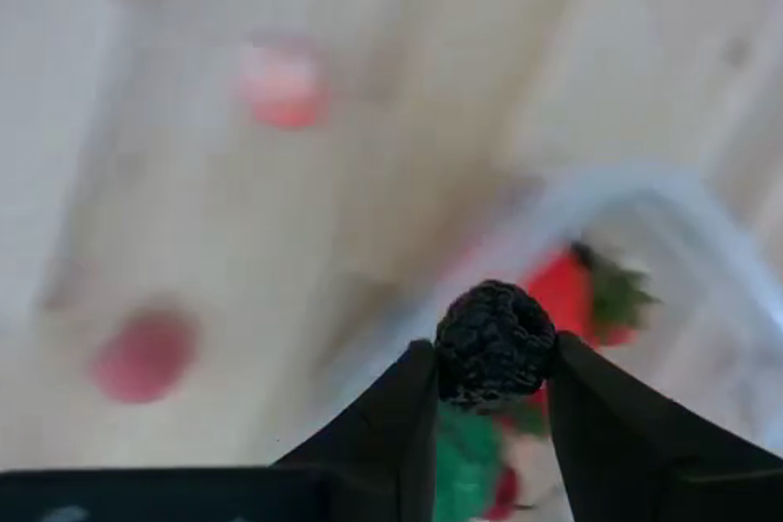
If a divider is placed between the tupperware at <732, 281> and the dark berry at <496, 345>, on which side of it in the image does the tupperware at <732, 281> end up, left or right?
Right
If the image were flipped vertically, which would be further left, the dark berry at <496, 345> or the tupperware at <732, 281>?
The dark berry
